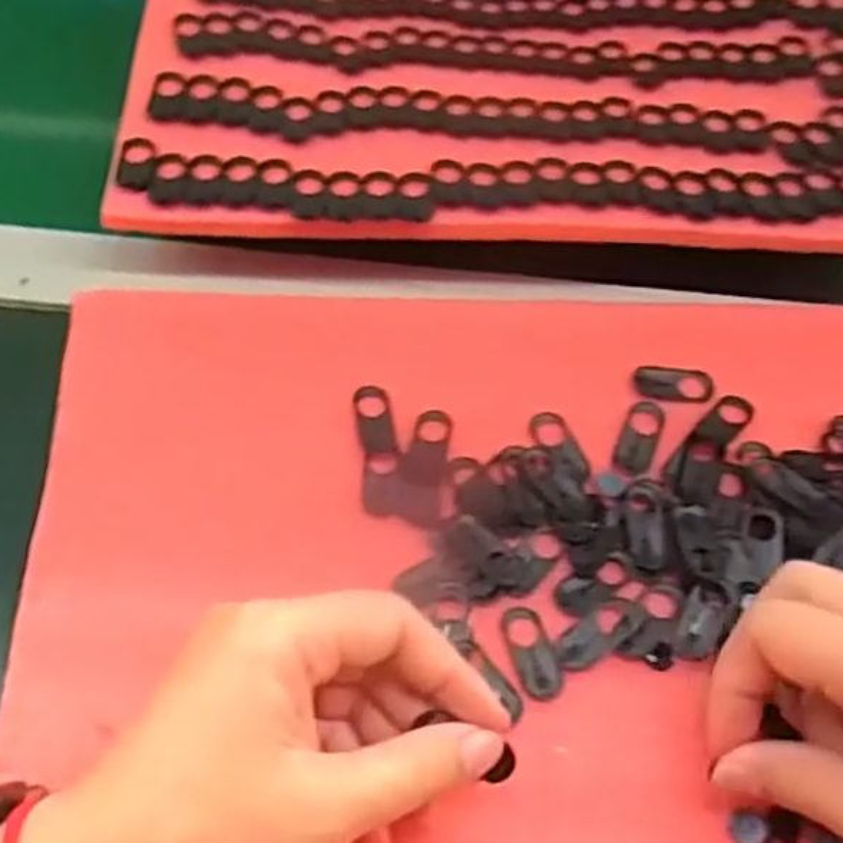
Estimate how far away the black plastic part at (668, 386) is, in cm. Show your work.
Endpoints: (631, 381), (714, 388)
Real size ≈ 3.3 cm
Size in the image = √((714 − 631)² + (388 − 381)²) = 83 px
Focal length ≈ 950 px
Distance = focal length × real size / size in the image = 950 × 3.3 / 83 = 37.8 cm
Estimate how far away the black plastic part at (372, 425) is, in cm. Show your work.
Endpoints: (368, 385), (381, 455)
Real size ≈ 2.7 cm
Size in the image = √((381 − 368)² + (455 − 385)²) = 71 px
Distance = focal length × real size / size in the image = 950 × 2.7 / 71 = 36.1 cm
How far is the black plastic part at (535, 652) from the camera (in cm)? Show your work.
Endpoints: (515, 606), (550, 700)
Real size ≈ 3.3 cm
Size in the image = √((550 − 515)² + (700 − 606)²) = 100 px
Distance = focal length × real size / size in the image = 950 × 3.3 / 100 = 31.4 cm
